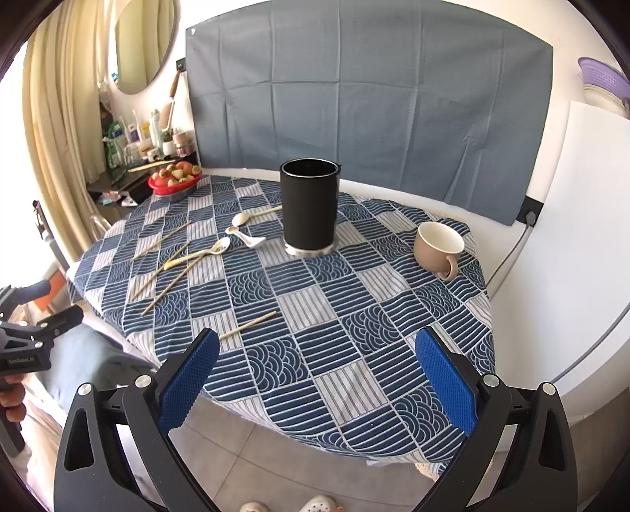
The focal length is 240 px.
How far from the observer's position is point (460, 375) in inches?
2.71

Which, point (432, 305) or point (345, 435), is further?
point (432, 305)

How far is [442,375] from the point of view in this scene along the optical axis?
8.0 centimetres

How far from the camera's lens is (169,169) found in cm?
60.2

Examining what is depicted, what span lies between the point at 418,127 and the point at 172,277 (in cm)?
68.7

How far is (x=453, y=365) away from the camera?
2.95 inches

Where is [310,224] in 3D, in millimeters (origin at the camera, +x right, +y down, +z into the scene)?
(-7, -66, 428)

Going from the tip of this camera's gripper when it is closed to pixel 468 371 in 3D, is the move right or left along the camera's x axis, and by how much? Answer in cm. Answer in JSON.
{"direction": "right", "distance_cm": 5.6}

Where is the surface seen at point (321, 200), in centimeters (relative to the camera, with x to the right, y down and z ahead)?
(1.1, -10.2, 39.7)

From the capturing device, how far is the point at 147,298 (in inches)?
14.74

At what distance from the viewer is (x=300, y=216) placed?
0.418 m

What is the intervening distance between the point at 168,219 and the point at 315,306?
0.490 metres

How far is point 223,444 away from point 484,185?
1.301m

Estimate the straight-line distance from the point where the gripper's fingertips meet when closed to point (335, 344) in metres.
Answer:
0.217

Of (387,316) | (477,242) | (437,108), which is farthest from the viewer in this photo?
(477,242)

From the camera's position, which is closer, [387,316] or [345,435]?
[345,435]

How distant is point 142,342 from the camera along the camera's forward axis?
12.13 inches

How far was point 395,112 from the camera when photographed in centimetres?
52.7

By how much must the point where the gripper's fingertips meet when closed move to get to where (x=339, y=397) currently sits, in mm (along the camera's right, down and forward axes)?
(31, 134, 141)

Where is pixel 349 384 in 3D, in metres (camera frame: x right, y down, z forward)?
(0.045, 0.159, 0.282)

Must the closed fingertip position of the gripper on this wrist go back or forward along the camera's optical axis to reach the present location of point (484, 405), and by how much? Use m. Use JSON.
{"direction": "back", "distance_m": 0.077}

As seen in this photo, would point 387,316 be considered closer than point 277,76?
Yes

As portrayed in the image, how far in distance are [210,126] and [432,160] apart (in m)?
0.768

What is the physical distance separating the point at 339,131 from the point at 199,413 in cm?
119.7

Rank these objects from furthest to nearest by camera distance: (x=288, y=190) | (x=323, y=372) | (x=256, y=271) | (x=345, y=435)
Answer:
(x=256, y=271), (x=288, y=190), (x=323, y=372), (x=345, y=435)

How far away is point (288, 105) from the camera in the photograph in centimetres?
61.3

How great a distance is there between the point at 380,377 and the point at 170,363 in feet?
0.925
